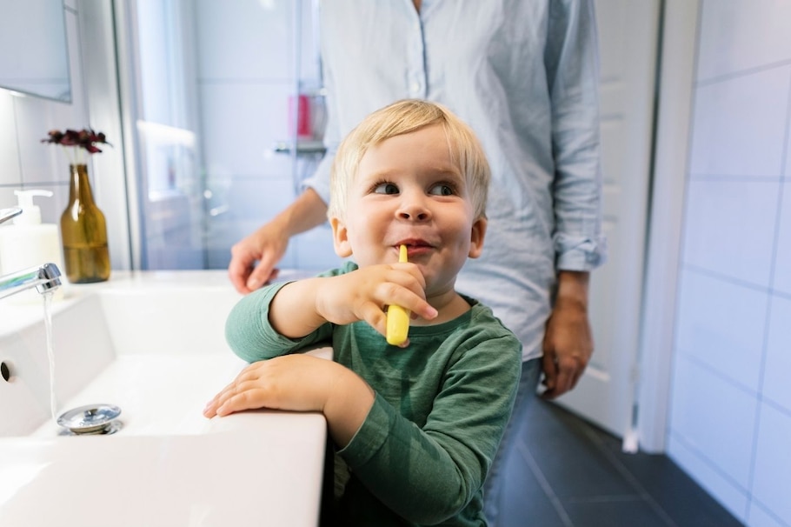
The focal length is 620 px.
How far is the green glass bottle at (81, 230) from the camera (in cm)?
100.5
